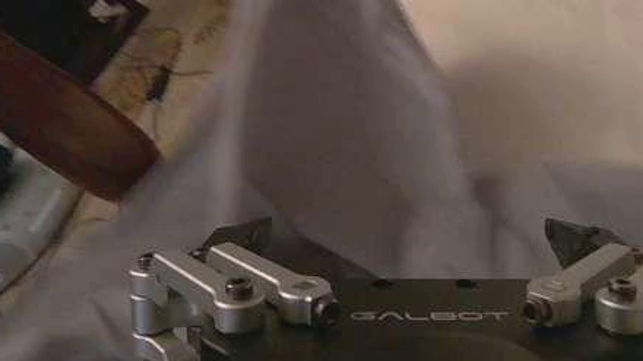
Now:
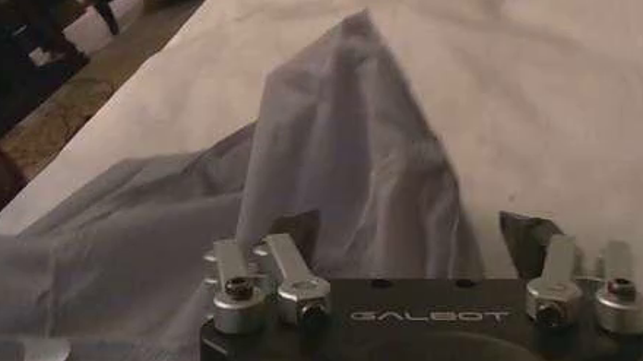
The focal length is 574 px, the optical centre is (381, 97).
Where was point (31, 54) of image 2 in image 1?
[90, 9]
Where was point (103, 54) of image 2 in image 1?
[162, 2]
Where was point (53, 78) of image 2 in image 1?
[117, 31]
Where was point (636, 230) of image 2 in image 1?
out of view
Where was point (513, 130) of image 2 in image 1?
out of view
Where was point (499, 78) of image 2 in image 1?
out of view
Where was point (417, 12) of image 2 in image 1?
out of view
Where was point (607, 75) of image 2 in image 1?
out of view
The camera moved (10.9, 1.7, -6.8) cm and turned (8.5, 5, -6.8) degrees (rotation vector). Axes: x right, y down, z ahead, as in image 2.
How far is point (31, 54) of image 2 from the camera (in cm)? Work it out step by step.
Match in image 1: (90, 9)
Lens distortion: small
With the camera's turn undone = (90, 9) rotated by (-8.5, -5, 6.8) degrees = (38, 55)
Parallax in x = 38 - 31 = 7 px, too small to triangulate
Depth by eye ≈ 357.0 cm
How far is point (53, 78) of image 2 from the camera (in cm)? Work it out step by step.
Match in image 1: (117, 31)
Lens distortion: small
With the camera's turn undone = (117, 31) rotated by (-8.5, -5, 6.8) degrees = (62, 80)
Parallax in x = 62 - 53 = 9 px, too small to triangulate
Depth by eye ≈ 336.0 cm
